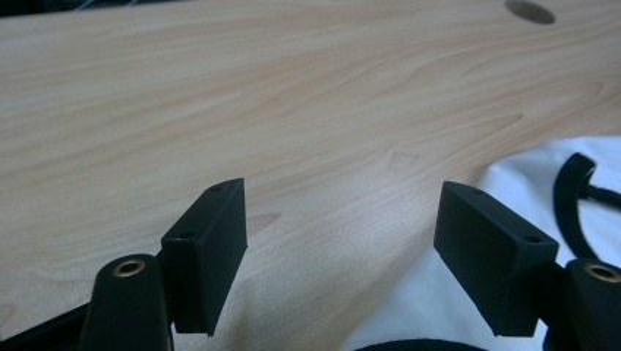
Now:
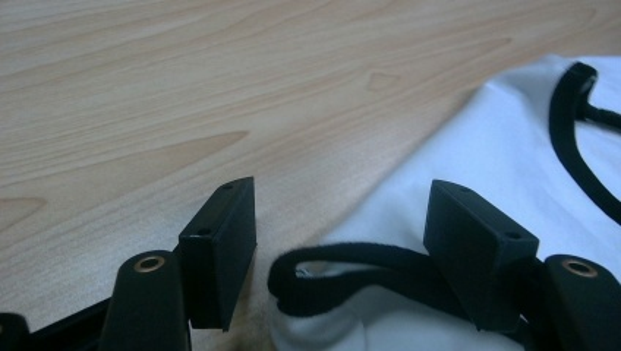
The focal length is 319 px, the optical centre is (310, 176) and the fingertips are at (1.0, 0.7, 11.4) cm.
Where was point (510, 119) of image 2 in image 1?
[517, 201]
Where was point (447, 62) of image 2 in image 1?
[463, 139]
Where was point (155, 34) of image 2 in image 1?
[196, 113]
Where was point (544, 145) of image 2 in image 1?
[549, 228]
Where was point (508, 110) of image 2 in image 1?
[515, 194]
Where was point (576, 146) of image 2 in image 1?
[579, 229]
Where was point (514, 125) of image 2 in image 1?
[522, 208]
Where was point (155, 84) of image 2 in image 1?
[196, 163]
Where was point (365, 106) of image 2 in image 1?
[387, 186]
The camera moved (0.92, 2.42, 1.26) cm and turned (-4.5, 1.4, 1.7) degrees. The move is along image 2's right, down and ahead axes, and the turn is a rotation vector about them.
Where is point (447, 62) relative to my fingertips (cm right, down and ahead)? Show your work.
Same point in image 1: (463, 139)
Lens distortion: small
Without the rotation = (463, 139) rotated by (4.5, -1.4, -1.7) degrees = (454, 109)
Shift in y = 109 − 62 = 47 px
Pixels from centre = 109 − 176 = -67 px
Depth = (focal length × move down − pixels from centre × move ahead) / shift = (319 × 2.42 − (-67) × 1.26) / 47 = (771.98 − (-84.42)) / 47 = 856.4 / 47 = 18.2 cm
Right of the camera = (x − centre x) × depth / focal length = (447 − 310) × 18.2 / 319 = 7.8 cm
Down from the camera = (y − centre y) × depth / focal length = (62 − 176) × 18.2 / 319 = -6.5 cm
From the fingertips = (right, down, depth) − fingertips = (7.8, -6.5, 18.2) − (1.0, 0.7, 11.4) = (6.8, -7.2, 6.8) cm
Would the fingertips close on that exact spot? no
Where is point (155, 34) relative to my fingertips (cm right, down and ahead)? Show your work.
Same point in image 1: (196, 113)
Lens distortion: small
Without the rotation = (196, 113) rotated by (4.5, -1.4, -1.7) degrees = (183, 89)
Shift in y = 89 − 34 = 55 px
Pixels from centre = 89 − 176 = -87 px
Depth = (focal length × move down − pixels from centre × move ahead) / shift = (319 × 2.42 − (-87) × 1.26) / 55 = (771.98 − (-109.62)) / 55 = 881.6 / 55 = 16.0 cm
Right of the camera = (x − centre x) × depth / focal length = (155 − 310) × 16.0 / 319 = -7.8 cm
Down from the camera = (y − centre y) × depth / focal length = (34 − 176) × 16.0 / 319 = -7.1 cm
From the fingertips = (right, down, depth) − fingertips = (-7.8, -7.1, 16.0) − (1.0, 0.7, 11.4) = (-8.8, -7.8, 4.6) cm
Would the fingertips close on that exact spot? no
